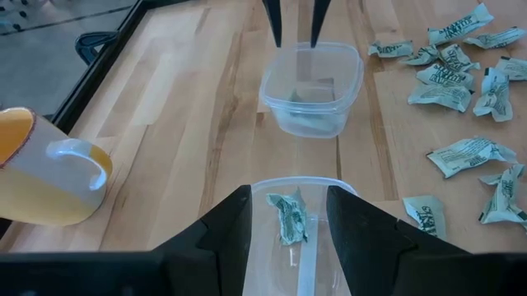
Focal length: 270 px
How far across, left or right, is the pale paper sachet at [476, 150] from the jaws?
15.6 cm to the right
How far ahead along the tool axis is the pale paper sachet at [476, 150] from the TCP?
10.0 cm
